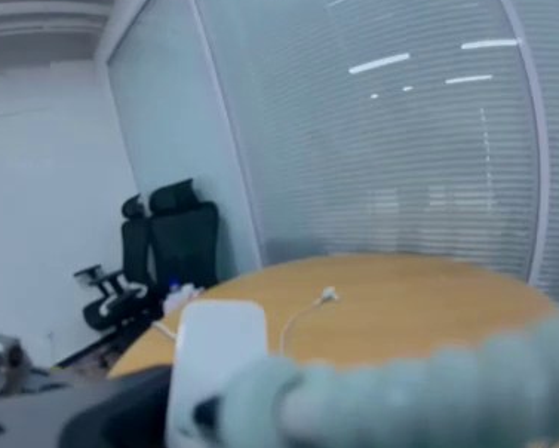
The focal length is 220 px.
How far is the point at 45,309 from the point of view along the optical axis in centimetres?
99.3

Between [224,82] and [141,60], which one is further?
[141,60]

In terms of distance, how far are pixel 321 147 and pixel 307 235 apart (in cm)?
34.5

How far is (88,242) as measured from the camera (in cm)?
133.7

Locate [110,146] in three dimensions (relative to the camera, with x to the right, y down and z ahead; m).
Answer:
(-1.380, -0.722, 1.522)

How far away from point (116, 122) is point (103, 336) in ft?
6.07

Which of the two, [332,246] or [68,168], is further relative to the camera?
[68,168]

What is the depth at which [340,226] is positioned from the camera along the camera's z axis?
0.86 meters

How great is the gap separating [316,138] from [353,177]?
0.19m

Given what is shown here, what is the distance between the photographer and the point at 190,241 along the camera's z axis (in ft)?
3.69

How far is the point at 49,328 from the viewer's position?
992 mm

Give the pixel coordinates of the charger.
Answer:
[217,352]

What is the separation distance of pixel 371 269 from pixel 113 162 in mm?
1982

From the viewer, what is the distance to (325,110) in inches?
30.23

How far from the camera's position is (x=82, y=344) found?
1179 mm

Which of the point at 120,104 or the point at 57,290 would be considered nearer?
the point at 57,290

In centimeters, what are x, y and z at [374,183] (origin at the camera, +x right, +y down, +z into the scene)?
(31.7, -13.8, 75.6)

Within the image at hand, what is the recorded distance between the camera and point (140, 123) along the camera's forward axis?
1.32 m
